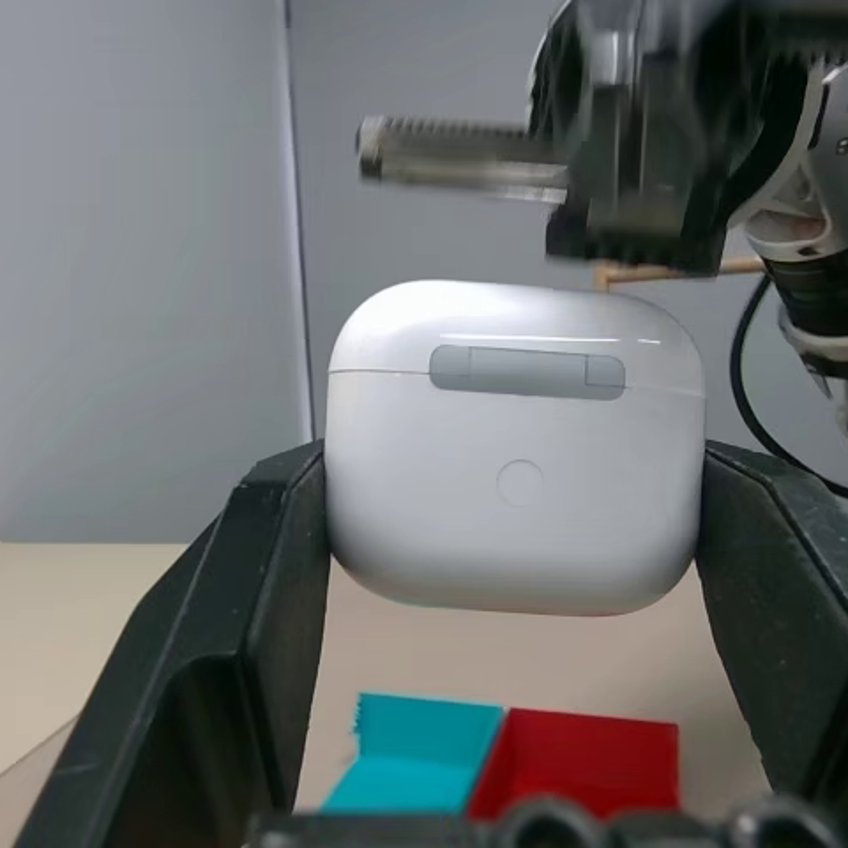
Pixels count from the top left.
Prompt: How wide must the gripper open to fit around the small glossy white rounded case seen at (514, 463)?
Response: Approx. 50 mm

Prompt: How far from the camera would you say the small glossy white rounded case seen at (514, 463) is?
Response: Approx. 90 mm

